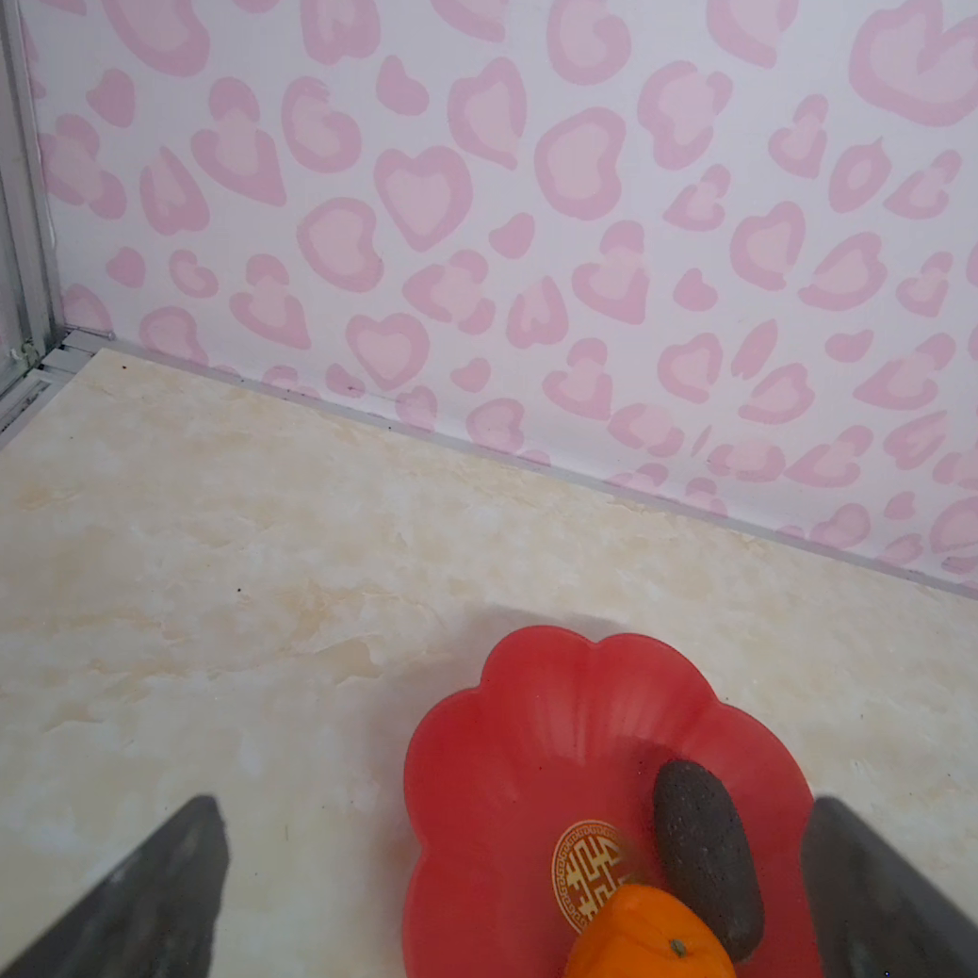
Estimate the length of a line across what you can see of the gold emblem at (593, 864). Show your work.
Real size ~ 5.3 cm
Endpoints: (555, 897), (626, 838)
Size in the image = sqrt((626 - 555)**2 + (897 - 838)**2) = 92 px
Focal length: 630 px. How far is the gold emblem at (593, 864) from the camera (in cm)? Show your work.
Depth = focal length * real size / size in the image = 630 * 5.3 / 92 = 36.3 cm
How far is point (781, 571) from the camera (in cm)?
60.1
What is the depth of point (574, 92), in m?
0.44
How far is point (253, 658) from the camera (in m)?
0.39
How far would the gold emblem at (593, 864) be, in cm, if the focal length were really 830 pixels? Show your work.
Depth = focal length * real size / size in the image = 830 * 5.3 / 92 = 47.8 cm
